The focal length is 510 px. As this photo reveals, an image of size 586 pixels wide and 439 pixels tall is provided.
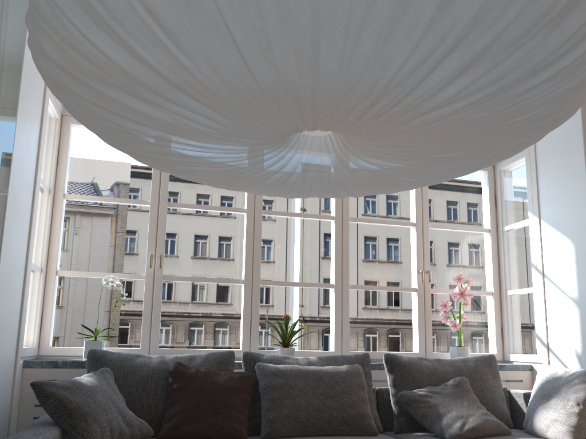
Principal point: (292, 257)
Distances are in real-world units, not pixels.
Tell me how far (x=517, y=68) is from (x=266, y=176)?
783 mm

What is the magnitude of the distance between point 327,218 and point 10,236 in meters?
2.18

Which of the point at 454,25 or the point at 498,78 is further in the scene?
the point at 498,78

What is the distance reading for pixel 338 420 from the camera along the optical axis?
276 cm

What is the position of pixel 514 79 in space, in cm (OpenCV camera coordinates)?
(46, -37, 104)

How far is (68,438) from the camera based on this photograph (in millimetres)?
2248

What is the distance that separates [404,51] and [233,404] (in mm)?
2156

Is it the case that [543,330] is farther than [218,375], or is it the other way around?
[543,330]

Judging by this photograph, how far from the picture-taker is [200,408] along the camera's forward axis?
2615mm

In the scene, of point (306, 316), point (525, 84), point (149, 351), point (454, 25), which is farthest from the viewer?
point (306, 316)

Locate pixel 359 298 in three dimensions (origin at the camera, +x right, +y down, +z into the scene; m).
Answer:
(7.04, 4.35, 53.46)

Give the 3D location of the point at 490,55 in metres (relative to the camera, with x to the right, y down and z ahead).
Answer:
(0.38, -0.39, 0.97)

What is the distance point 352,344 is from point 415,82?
52.8 m

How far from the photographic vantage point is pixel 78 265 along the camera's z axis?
188ft

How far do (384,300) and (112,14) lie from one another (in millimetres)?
53006

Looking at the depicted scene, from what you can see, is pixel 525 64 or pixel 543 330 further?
pixel 543 330

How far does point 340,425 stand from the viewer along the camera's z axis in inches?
109

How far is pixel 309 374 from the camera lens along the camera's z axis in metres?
2.90

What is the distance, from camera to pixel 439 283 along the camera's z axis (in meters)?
51.6

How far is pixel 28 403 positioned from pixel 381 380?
2367 mm

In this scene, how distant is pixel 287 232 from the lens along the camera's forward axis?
58334 millimetres

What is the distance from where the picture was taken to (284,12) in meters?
0.86

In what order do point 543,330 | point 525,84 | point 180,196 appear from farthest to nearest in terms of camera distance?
point 180,196 > point 543,330 > point 525,84
